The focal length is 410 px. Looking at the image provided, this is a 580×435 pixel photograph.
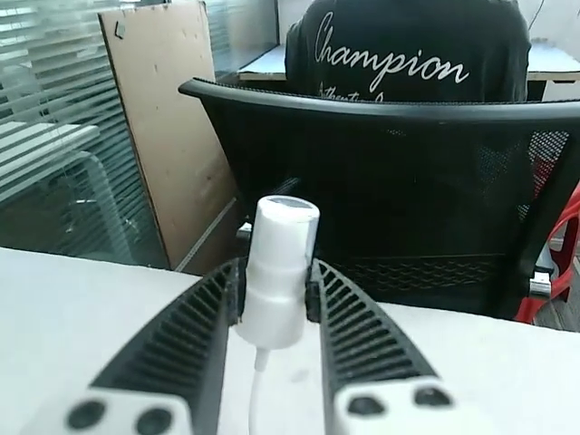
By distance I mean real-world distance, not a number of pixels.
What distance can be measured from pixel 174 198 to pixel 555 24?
1.676 meters

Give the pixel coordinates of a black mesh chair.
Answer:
[407,180]

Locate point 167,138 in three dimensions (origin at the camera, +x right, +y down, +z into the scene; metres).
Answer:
(-0.359, -0.221, 1.135)

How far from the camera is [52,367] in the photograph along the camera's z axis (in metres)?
0.387

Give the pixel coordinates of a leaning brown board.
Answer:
(172, 118)

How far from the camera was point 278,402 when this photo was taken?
0.349 meters

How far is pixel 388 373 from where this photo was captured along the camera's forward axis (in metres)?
0.088

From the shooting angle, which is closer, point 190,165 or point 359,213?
point 359,213

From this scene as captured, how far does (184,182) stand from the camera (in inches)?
48.72

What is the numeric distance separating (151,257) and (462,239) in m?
0.927

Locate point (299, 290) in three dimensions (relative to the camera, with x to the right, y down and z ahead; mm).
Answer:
(1, 24, 138)

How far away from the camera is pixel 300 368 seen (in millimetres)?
378

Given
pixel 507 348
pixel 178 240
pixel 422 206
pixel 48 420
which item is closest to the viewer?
pixel 48 420

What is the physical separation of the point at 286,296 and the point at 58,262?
1.641 ft

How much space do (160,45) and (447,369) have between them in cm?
103.9

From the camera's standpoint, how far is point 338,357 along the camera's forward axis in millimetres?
93

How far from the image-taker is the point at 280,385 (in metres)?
0.363

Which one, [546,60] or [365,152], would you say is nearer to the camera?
[365,152]

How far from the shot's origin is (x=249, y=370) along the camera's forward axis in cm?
37.9
